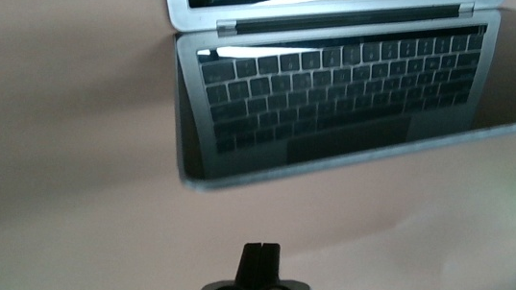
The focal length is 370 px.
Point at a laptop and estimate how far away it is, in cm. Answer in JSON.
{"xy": [332, 13], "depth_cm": 30.5}
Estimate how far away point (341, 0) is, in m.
0.302
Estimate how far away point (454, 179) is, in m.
0.447
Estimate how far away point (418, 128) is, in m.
0.149
